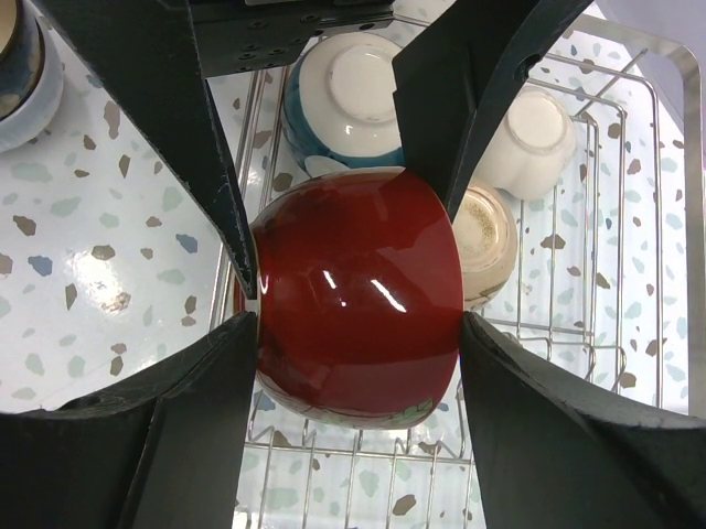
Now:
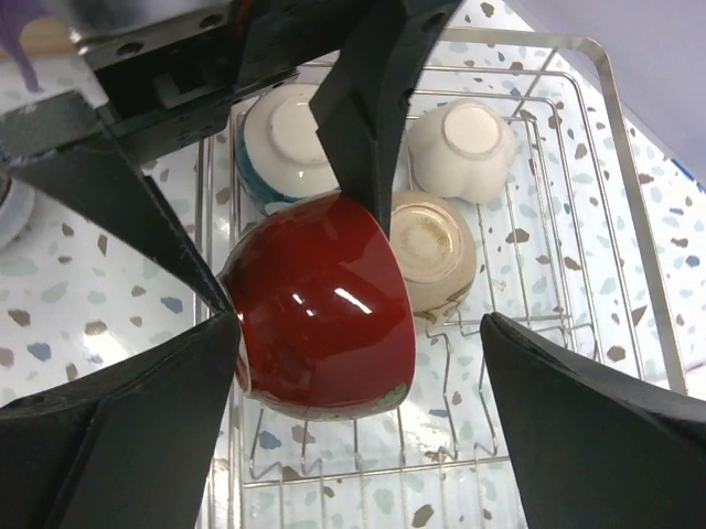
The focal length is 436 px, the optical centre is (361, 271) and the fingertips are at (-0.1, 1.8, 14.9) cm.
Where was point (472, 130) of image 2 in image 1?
[537, 122]
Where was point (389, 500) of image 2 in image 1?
[374, 484]
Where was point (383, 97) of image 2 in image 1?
[505, 57]
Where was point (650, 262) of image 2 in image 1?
[696, 296]
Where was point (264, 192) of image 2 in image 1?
[308, 142]
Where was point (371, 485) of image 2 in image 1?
[358, 465]
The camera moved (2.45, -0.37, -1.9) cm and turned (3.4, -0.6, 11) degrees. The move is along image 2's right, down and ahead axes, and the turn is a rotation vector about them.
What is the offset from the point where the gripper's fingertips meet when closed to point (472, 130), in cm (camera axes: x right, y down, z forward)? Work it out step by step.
In image 1: (537, 122)
Lens distortion: small
With the camera's turn undone = (537, 122) rotated by (-3.4, 0.6, -11) degrees = (510, 119)
Disparity in x = 510 − 472 = 38 px
Pixels from centre = 510 − 361 = 149 px
Depth = (focal length × move right − pixels from centre × move ahead) ÷ disparity = (436 × 2.45 − 149 × (-1.9)) ÷ 38 = (1068.2 − (-283.1)) ÷ 38 = 1351.3 ÷ 38 = 35.6 cm
Right of the camera = (x − centre x) × depth ÷ focal length = (472 − 361) × 35.6 ÷ 436 = 9.1 cm
Down from the camera = (y − centre y) × depth ÷ focal length = (130 − 271) × 35.6 ÷ 436 = -11.5 cm
Offset = (right, down, depth) − fingertips = (9.1, -11.5, 35.6) − (-0.1, 1.8, 14.9) = (9.2, -13.3, 20.7) cm
If I closed now, would that point be between the fingertips? no
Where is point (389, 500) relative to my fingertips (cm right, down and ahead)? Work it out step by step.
In image 1: (374, 484)
Lens distortion: small
With the camera's turn undone = (374, 484) rotated by (-3.4, 0.6, -11) degrees = (423, 510)
Disparity in x = 423 − 389 = 34 px
Pixels from centre = 423 − 361 = 62 px
Depth = (focal length × move right − pixels from centre × move ahead) ÷ disparity = (436 × 2.45 − 62 × (-1.9)) ÷ 34 = (1068.2 − (-117.8)) ÷ 34 = 1186 ÷ 34 = 34.9 cm
Right of the camera ≈ 2.3 cm
Down from the camera ≈ 18.6 cm
Offset = (right, down, depth) − fingertips = (2.3, 18.6, 34.9) − (-0.1, 1.8, 14.9) = (2.4, 16.8, 20.0) cm
If I closed now, would that point be between the fingertips? no
